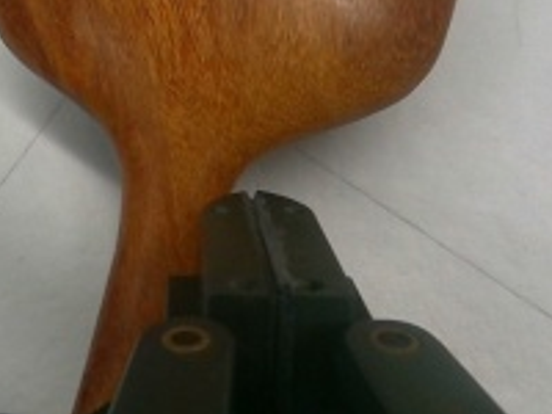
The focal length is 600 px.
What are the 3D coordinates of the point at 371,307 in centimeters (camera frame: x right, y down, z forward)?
(1.9, 2.1, 12.8)

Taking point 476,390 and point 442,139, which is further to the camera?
point 442,139

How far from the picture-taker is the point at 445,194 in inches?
5.20

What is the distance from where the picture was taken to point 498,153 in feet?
0.44

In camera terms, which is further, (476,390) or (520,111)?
(520,111)

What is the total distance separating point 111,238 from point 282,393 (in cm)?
6.6

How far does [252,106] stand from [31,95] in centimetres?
6.8

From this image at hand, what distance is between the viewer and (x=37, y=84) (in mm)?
132

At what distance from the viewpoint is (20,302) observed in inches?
4.94

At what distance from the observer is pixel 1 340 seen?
0.12 metres

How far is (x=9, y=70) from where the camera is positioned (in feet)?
0.43

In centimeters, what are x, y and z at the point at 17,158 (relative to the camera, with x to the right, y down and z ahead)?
(-5.8, -1.1, 12.9)

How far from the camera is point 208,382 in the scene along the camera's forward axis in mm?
62

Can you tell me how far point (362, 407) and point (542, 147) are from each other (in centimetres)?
8.9

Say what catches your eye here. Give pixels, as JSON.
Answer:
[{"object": "hairbrush", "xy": [235, 26]}]

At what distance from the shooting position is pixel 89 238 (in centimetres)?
12.8

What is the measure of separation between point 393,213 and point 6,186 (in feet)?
0.28

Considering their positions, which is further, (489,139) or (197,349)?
(489,139)
